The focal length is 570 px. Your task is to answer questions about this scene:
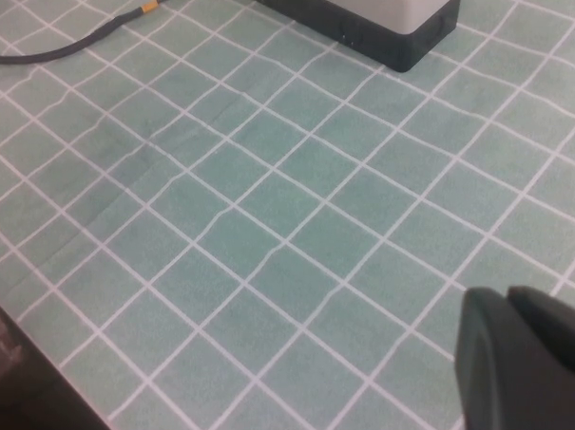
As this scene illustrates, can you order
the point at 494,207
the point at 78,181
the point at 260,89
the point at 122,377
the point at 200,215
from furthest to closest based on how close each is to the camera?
1. the point at 260,89
2. the point at 78,181
3. the point at 200,215
4. the point at 494,207
5. the point at 122,377

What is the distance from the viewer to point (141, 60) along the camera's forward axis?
0.485 metres

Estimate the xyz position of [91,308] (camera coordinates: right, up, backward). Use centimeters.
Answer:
(-12.1, -5.8, -35.6)

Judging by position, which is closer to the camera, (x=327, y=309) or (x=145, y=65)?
(x=327, y=309)

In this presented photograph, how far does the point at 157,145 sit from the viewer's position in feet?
1.405

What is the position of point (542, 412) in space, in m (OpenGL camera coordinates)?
(0.020, -0.015, -0.045)

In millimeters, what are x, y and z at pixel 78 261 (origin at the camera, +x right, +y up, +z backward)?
(-137, -31, -377)

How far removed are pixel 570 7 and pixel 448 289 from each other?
268mm

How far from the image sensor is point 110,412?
316mm

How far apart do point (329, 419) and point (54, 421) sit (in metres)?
0.155

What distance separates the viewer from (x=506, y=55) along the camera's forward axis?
43.8 cm

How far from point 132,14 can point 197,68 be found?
0.097m

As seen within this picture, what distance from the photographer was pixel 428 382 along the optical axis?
30.6cm

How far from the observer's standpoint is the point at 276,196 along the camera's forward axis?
1.273ft

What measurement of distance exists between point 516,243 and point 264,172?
16.9 cm

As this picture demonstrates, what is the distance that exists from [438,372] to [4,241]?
0.295 m

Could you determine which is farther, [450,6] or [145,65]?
[145,65]

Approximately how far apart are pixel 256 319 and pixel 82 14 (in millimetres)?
352

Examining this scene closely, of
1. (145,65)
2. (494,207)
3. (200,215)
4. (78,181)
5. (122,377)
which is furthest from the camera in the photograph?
(145,65)

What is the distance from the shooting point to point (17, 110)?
18.44 inches

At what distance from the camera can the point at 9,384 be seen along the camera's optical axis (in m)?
0.336

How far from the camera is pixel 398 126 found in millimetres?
411

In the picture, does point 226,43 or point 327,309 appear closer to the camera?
point 327,309
